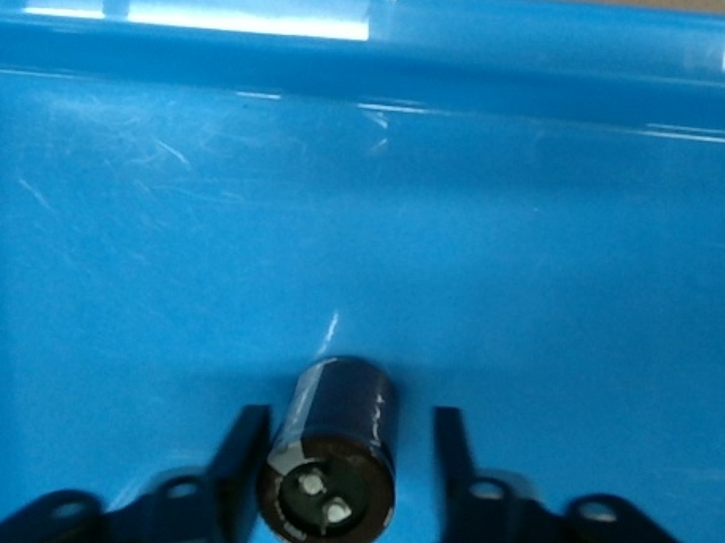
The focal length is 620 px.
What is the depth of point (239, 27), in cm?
12.8
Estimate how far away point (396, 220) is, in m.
0.159
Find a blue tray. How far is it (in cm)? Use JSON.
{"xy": [599, 224], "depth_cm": 15.7}
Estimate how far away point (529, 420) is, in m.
0.169
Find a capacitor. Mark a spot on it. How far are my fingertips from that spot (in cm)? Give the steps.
Where the fingertips would meet: at (349, 463), depth ≈ 16.4 cm
Capacitor: at (325, 486), depth ≈ 12.9 cm
Forward = object depth - fingertip depth = 12.9 - 16.4 = -3.5 cm
Right of the fingertips ≈ -0.3 cm
Down from the fingertips ≈ -0.9 cm
Straight-line distance = √(forward² + right² + down²) = √((-3.5)² + (-0.3)² + (-0.9)²) = 3.6 cm
